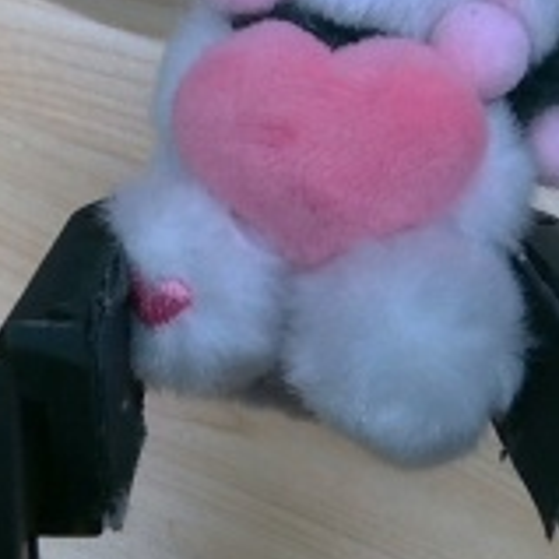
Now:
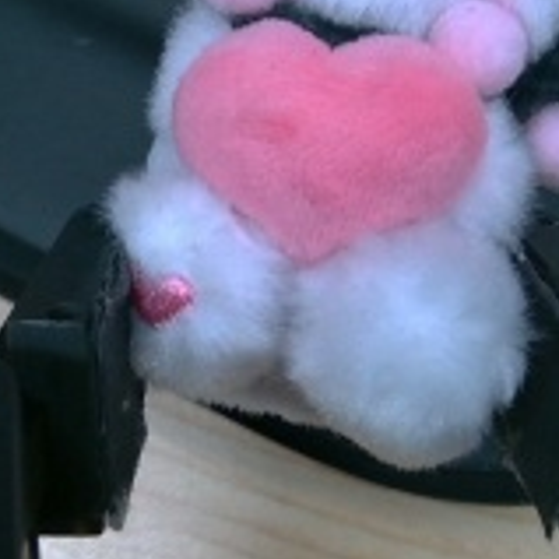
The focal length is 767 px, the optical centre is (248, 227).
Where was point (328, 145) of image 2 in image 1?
moved
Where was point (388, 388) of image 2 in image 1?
moved
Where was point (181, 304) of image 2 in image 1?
moved
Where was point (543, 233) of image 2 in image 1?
on the gripper
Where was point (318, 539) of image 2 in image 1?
[132, 50]
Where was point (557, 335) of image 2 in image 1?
on the gripper
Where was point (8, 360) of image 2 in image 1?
on the gripper
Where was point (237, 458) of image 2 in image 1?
out of view
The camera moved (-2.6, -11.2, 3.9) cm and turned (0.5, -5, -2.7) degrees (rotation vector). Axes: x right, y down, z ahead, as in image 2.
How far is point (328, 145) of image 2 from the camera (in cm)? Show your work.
In image 1: it moved, so can't triangulate
Estimated depth ≈ 6.5 cm
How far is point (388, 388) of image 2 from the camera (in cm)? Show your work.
In image 1: it moved, so can't triangulate
Estimated depth ≈ 6.9 cm
